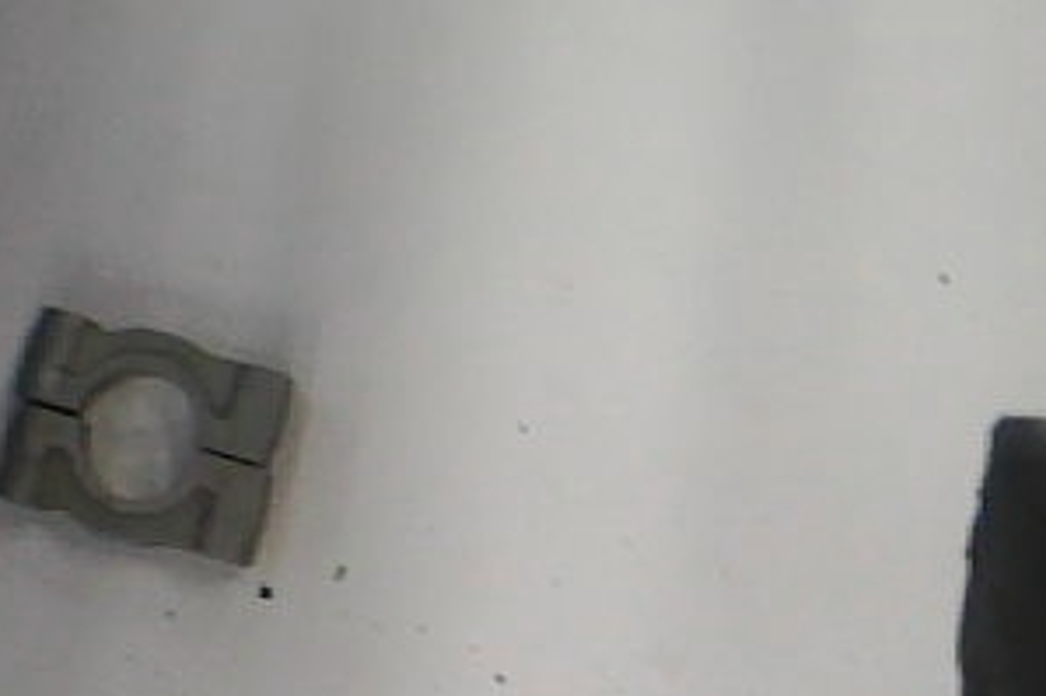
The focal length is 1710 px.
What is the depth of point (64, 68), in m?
0.37
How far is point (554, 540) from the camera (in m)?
0.34
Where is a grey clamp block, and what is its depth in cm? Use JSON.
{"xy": [145, 435], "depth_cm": 33.9}
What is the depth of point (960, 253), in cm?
35.5
